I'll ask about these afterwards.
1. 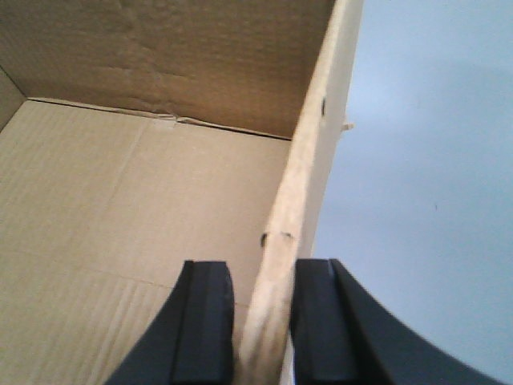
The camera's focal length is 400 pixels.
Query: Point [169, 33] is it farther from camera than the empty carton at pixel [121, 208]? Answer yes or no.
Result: no
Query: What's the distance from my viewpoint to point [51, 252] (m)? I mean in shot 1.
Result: 0.310
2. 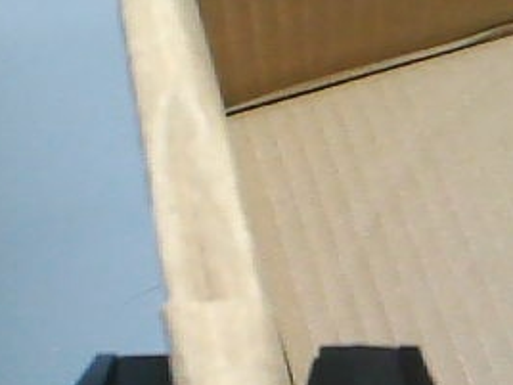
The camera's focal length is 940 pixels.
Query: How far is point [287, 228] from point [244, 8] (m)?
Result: 0.078
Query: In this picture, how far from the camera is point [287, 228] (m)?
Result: 0.322
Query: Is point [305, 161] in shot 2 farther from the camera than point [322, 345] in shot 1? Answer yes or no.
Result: yes
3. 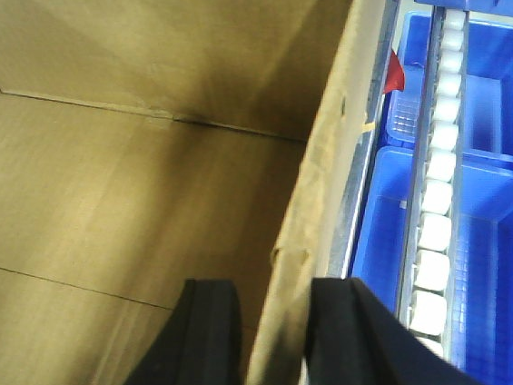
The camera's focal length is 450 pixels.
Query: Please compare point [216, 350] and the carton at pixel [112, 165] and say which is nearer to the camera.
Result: point [216, 350]
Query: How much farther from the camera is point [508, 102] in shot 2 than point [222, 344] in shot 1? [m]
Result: 0.246
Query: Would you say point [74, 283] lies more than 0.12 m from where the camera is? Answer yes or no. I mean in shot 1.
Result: yes
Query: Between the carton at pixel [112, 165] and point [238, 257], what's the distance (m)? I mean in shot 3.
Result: 0.128
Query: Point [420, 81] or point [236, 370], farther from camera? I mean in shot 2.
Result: point [420, 81]
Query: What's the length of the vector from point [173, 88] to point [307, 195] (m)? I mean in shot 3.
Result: 0.248
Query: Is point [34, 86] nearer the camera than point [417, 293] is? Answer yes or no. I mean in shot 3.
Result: no
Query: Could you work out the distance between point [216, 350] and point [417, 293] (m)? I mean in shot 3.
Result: 0.285
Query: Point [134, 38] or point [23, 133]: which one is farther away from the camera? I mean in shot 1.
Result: point [23, 133]
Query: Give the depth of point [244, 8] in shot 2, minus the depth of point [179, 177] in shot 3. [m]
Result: -0.053
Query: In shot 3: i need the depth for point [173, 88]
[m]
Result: 0.337
